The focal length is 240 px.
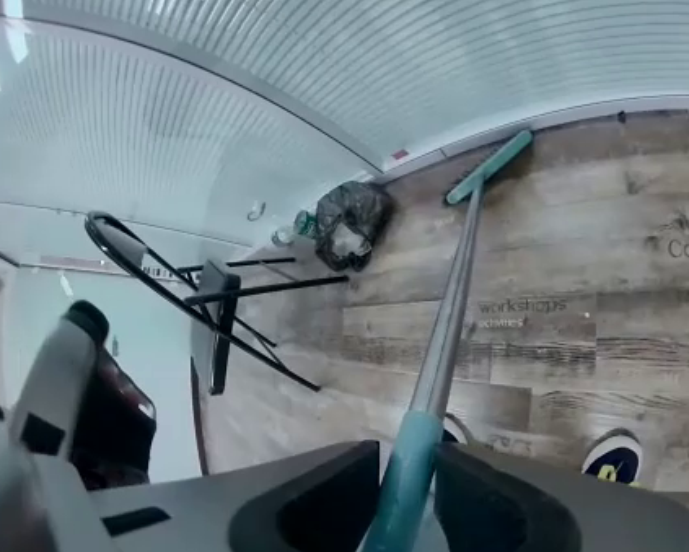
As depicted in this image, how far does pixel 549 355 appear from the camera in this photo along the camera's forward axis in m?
0.358

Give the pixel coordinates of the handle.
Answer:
(445, 318)

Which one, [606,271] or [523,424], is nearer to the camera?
[606,271]

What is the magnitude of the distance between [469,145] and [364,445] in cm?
74.6

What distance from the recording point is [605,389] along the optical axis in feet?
0.838

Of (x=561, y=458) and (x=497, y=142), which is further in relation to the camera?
(x=497, y=142)

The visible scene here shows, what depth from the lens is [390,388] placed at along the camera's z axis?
2.159 feet

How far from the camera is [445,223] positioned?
629 millimetres

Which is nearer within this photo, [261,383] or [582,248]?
[582,248]

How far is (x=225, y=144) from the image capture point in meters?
0.749

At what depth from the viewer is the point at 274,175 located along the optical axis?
35.82 inches

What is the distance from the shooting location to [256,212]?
2.772ft

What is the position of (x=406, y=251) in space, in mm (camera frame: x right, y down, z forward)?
(179, -75, 716)

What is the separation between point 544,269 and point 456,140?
0.430 metres

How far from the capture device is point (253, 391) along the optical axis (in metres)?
1.489

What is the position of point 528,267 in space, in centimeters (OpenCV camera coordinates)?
(38.6, -3.2, 43.4)

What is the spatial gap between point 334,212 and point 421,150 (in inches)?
13.09

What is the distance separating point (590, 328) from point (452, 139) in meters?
0.592
